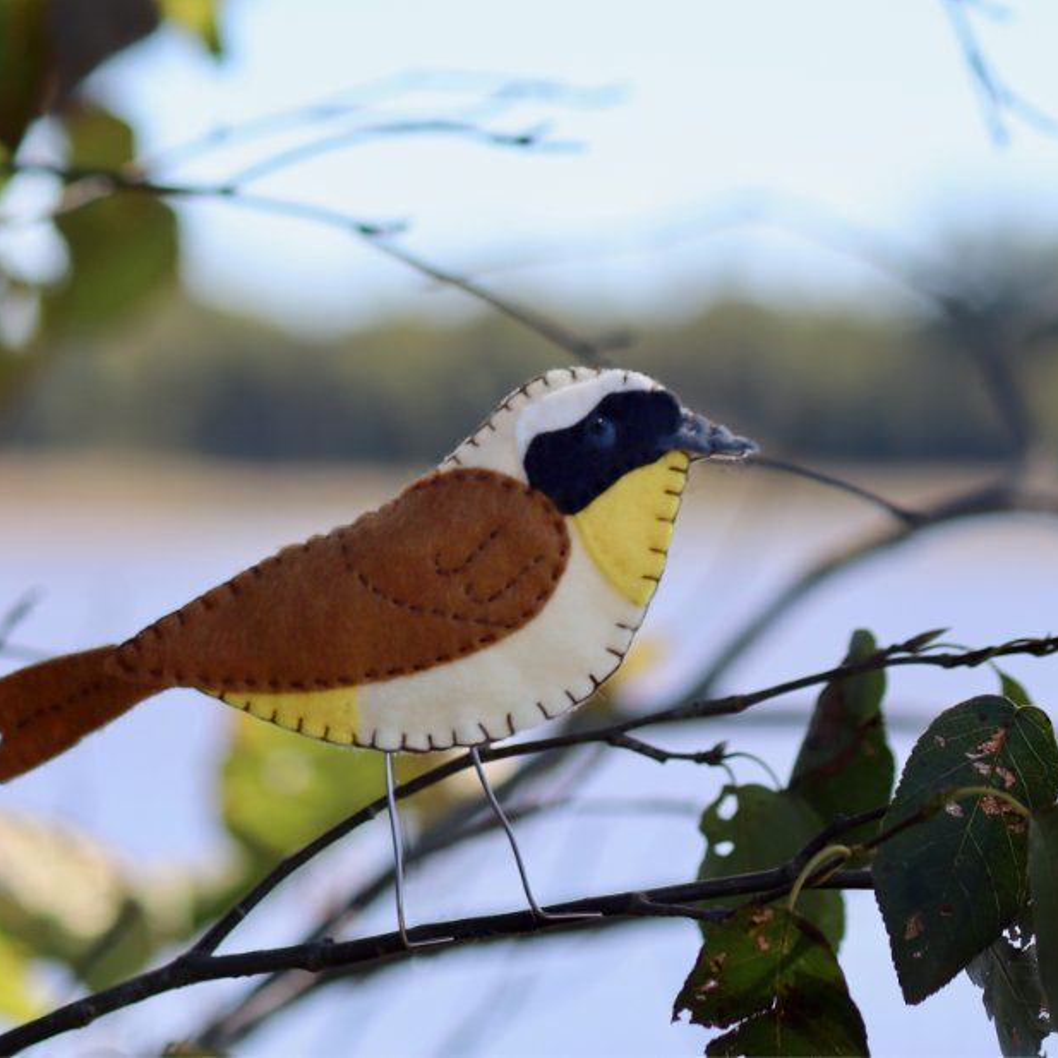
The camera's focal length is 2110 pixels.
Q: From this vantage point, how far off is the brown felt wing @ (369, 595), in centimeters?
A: Approximately 34 cm.
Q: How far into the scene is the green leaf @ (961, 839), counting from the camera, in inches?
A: Close to 12 in.
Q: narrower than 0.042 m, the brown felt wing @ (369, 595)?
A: Yes
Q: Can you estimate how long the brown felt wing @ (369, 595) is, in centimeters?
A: About 7 cm, I think.
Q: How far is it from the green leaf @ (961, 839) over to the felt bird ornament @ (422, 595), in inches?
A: Looks like 4 in.
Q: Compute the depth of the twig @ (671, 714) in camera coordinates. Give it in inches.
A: 13 in, roughly.
